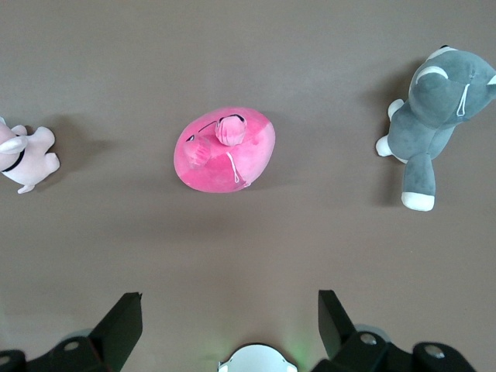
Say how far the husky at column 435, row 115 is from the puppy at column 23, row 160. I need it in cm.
72.4 cm
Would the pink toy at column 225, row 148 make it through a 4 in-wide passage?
No
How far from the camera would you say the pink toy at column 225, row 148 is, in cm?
46.2 cm
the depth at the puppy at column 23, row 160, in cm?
56.0 cm
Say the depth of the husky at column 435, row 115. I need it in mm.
463 mm
